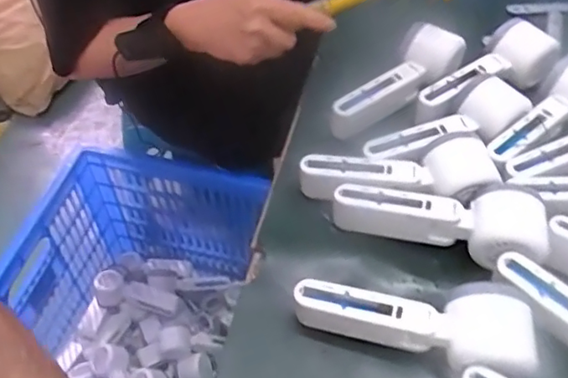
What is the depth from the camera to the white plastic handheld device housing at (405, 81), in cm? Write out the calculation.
Opposite edges: (338, 139), (450, 31)
True size across the view ≈ 15.6 cm
Size in pixels = √((450 - 338)² + (139 - 31)²) = 156 px
Focal length ≈ 560 px
Depth = focal length × true size / size in pixels = 560 × 15.6 / 156 = 56.0 cm
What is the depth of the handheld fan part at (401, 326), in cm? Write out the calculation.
Opposite edges: (295, 314), (535, 335)
True size across the view ≈ 17.5 cm
Size in pixels = √((535 - 295)² + (335 - 314)²) = 241 px
Depth = focal length × true size / size in pixels = 560 × 17.5 / 241 = 40.7 cm
